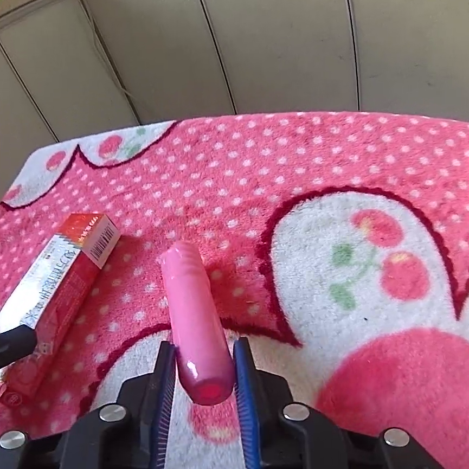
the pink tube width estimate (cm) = 2.0
